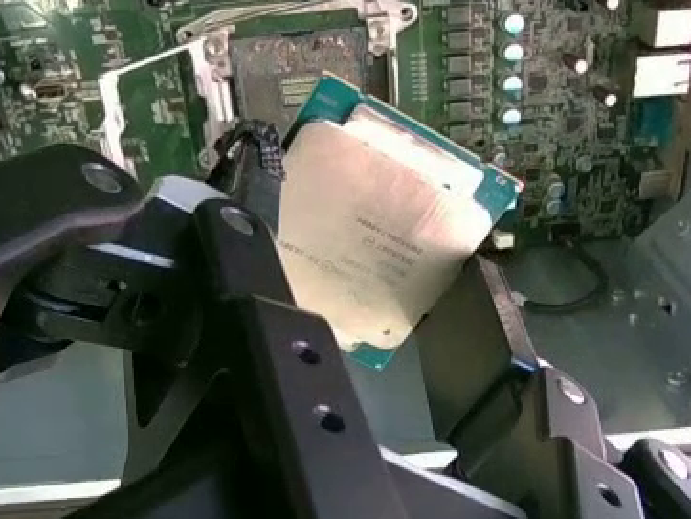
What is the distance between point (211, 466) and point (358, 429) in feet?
0.054

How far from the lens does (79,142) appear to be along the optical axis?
1.134 ft

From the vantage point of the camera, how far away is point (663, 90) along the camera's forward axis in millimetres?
322

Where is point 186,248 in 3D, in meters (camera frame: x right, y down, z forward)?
(-0.024, -0.002, 0.112)

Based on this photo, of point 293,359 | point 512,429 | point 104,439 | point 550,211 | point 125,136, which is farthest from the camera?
point 550,211

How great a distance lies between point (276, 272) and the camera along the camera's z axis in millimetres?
107

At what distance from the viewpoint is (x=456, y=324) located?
153mm

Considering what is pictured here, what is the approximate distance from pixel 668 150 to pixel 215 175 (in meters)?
0.261

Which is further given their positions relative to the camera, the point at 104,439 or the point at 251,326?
the point at 104,439

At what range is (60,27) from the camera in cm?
32.1

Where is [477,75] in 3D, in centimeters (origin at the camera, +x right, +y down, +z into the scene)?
(5.8, -8.1, 34.2)

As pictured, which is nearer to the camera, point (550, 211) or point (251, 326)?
point (251, 326)

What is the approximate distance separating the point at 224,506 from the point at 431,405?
0.082m

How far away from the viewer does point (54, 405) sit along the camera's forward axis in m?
0.297

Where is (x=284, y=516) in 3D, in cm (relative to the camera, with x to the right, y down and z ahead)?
(-0.6, 2.4, 6.9)

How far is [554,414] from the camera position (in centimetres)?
11.6

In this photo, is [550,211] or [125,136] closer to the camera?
[125,136]

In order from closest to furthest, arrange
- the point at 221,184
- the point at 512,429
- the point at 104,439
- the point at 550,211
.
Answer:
the point at 512,429, the point at 221,184, the point at 104,439, the point at 550,211

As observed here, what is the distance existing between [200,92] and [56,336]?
0.238m

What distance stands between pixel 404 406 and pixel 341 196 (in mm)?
160

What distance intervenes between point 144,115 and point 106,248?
0.836ft

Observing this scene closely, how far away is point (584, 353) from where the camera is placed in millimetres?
308

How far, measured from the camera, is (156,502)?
2.72 inches
